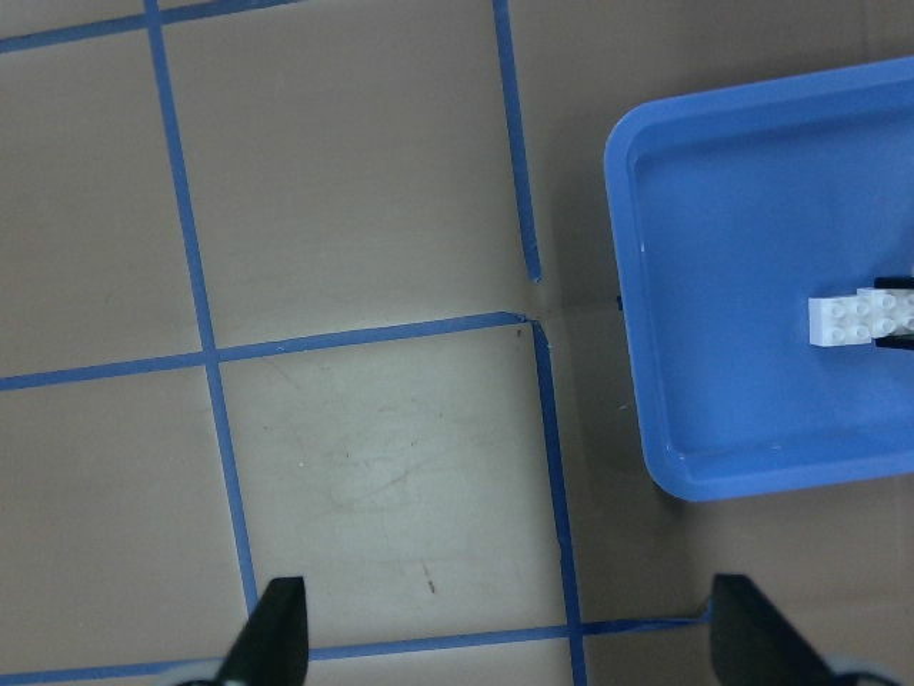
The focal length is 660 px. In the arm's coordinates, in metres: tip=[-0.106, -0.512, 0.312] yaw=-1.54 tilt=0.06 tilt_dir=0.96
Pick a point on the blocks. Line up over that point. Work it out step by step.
Blocks: at (860, 317)
Where the gripper would land: (502, 391)
Error right in the image ≈ 0.237 m
Error up in the image ≈ 0.049 m
Image right, in the arm's axes = (cos(yaw), sin(yaw)) = (cos(-1.54), sin(-1.54)) = (0.031, -1.000)
Image up, in the arm's axes = (-sin(yaw), cos(yaw)) = (1.000, 0.031)
Move = error right × image right + error up × image up = 0.237 × (0.031, -1.000) + 0.049 × (1.000, 0.031) = (0.056, -0.235) m
Goal = tip + move = (-0.106, -0.512) + (0.056, -0.235) = (-0.050, -0.747) m
Length of the move = √(0.056² + (-0.235)²) = 0.242 m
Lined up before the move (within 0.02 m)? 0.242 ≥ 0.02, so no
